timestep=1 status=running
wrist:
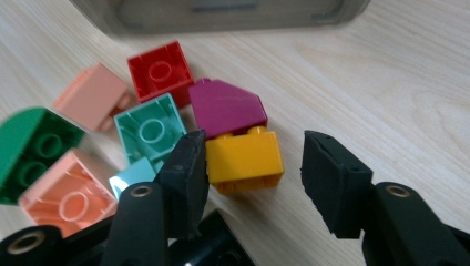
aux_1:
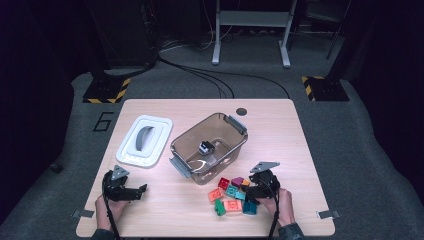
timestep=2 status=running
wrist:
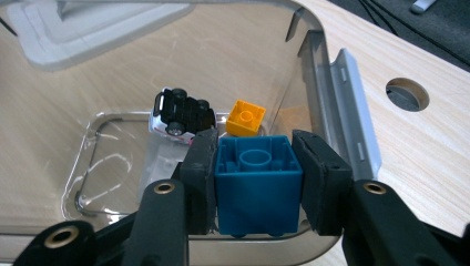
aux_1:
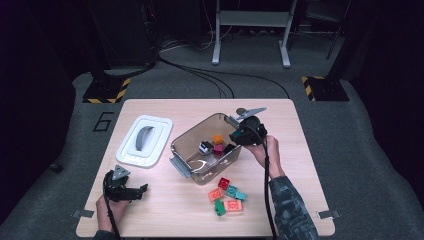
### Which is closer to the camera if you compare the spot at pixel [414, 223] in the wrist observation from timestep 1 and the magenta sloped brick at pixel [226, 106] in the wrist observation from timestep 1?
the spot at pixel [414, 223] in the wrist observation from timestep 1

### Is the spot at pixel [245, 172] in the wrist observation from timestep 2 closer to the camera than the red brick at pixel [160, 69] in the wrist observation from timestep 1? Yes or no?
yes

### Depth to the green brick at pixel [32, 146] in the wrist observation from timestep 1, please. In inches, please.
4.8 inches

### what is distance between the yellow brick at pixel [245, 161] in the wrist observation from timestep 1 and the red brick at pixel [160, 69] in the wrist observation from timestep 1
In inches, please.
3.1 inches

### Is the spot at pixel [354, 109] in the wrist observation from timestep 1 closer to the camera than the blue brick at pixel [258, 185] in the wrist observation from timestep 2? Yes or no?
no

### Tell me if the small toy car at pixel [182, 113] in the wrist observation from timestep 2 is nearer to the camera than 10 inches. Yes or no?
yes

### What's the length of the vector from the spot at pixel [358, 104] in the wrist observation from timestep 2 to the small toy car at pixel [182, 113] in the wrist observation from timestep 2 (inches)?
5.7 inches

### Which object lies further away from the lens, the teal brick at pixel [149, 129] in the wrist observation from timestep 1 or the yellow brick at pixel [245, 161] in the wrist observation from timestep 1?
the teal brick

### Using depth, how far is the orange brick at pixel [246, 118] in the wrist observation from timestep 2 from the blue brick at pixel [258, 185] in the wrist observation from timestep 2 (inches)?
6.4 inches

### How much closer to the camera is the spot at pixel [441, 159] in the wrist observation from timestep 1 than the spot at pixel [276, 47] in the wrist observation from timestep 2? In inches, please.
2.4 inches

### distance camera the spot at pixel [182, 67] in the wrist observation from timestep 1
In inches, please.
5.6 inches

